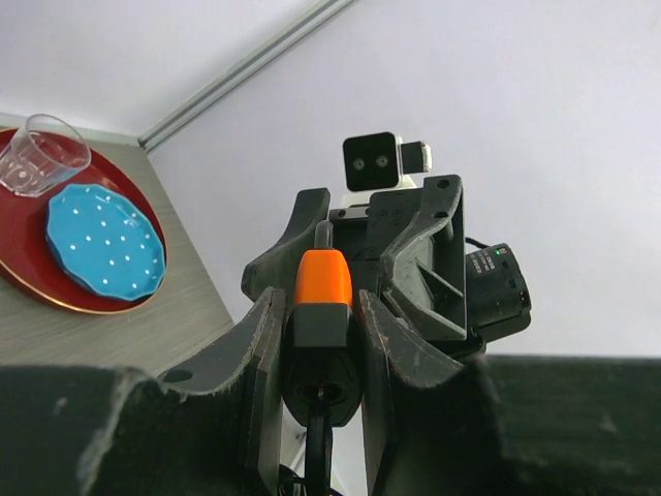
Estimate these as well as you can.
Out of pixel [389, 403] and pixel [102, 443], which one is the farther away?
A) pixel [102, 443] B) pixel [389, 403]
B
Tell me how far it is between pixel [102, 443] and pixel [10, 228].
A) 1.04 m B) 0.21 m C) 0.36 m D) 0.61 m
D
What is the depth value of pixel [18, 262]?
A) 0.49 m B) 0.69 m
A
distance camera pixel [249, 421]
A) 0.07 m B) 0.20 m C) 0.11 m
A
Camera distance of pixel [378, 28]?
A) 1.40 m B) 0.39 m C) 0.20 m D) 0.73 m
D
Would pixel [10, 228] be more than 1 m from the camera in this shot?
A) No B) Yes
A
